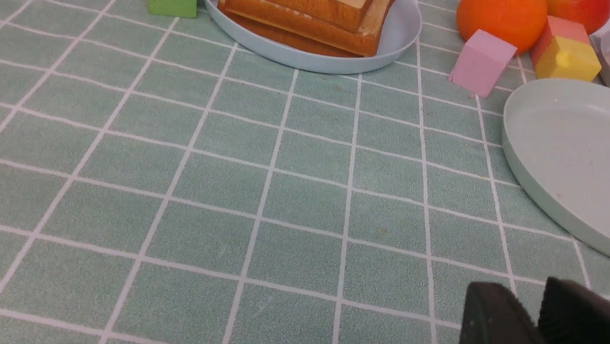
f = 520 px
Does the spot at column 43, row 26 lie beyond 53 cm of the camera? nope
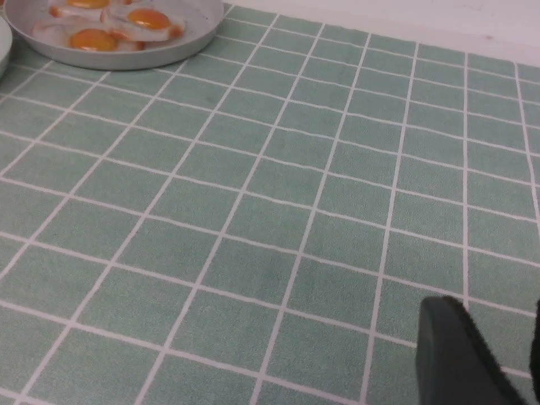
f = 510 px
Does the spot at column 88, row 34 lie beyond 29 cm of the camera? yep
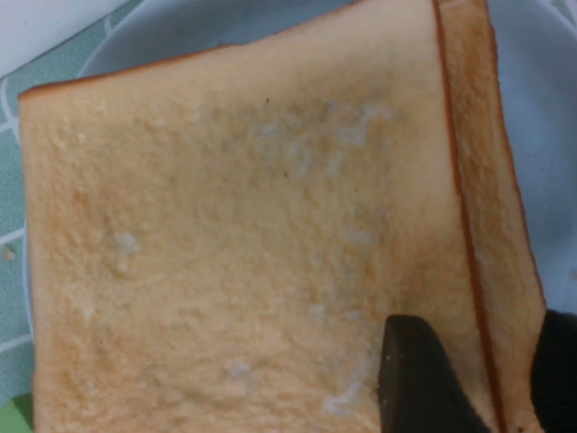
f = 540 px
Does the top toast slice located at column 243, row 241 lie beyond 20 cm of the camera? nope
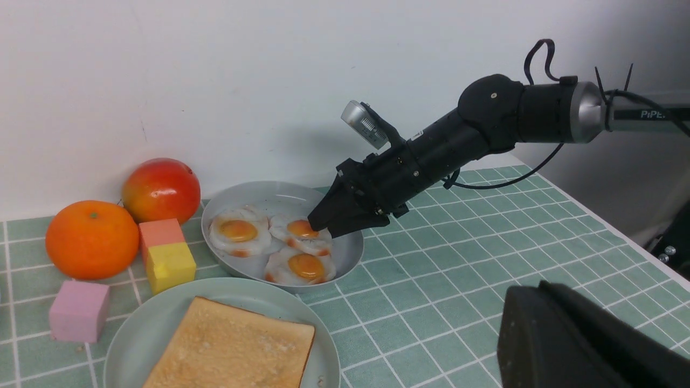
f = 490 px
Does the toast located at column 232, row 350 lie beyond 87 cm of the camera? nope
